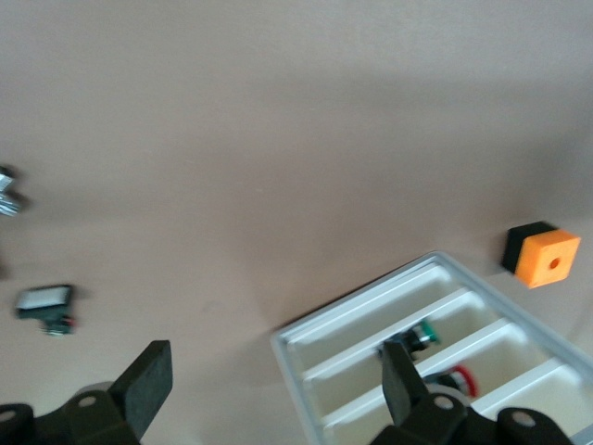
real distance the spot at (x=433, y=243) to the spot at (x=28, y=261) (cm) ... 52.4
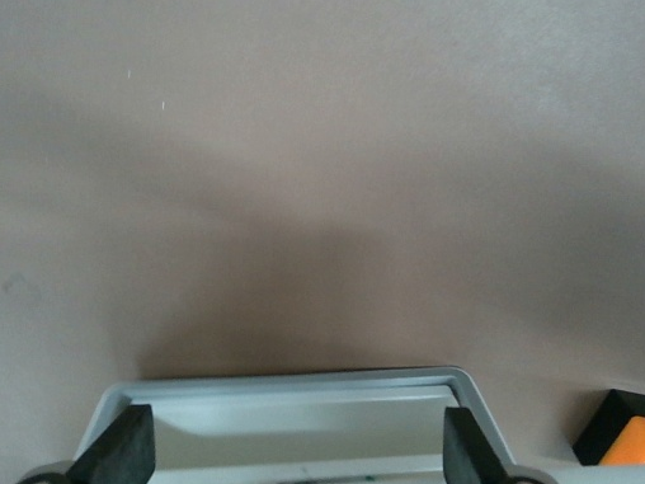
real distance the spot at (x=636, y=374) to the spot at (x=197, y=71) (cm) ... 42.0
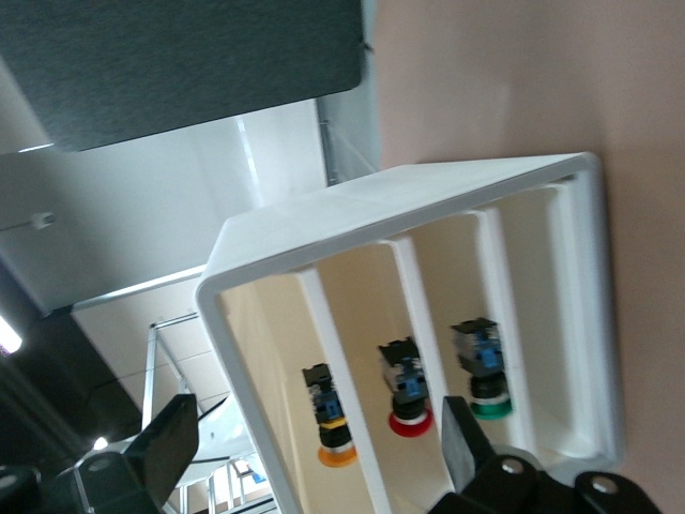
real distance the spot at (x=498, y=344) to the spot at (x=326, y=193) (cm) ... 28.3
